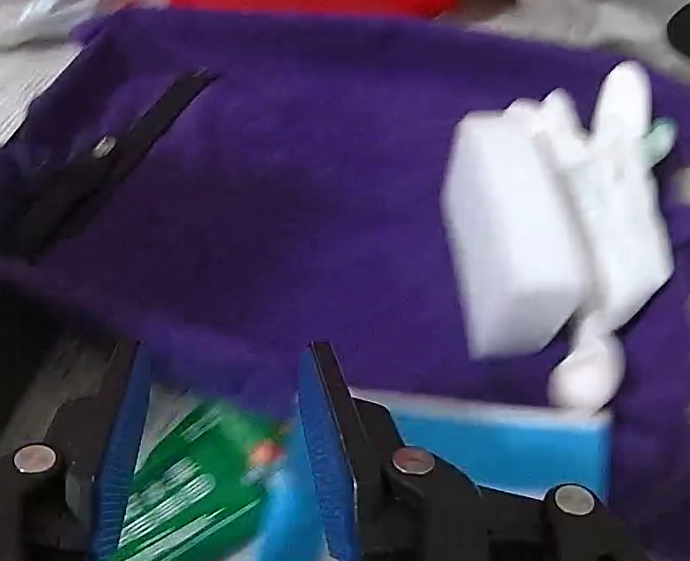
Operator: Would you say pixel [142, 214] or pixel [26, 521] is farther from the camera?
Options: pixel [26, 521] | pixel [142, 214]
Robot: pixel [142, 214]
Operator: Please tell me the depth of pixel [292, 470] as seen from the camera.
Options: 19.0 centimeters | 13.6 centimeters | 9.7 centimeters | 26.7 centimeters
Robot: 13.6 centimeters
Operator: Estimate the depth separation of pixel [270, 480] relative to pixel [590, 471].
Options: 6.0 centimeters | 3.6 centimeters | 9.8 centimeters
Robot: 6.0 centimeters
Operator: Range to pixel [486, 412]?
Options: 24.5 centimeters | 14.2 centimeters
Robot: 14.2 centimeters
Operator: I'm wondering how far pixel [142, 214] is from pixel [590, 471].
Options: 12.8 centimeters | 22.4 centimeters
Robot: 22.4 centimeters
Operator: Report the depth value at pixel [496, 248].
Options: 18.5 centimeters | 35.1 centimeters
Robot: 18.5 centimeters
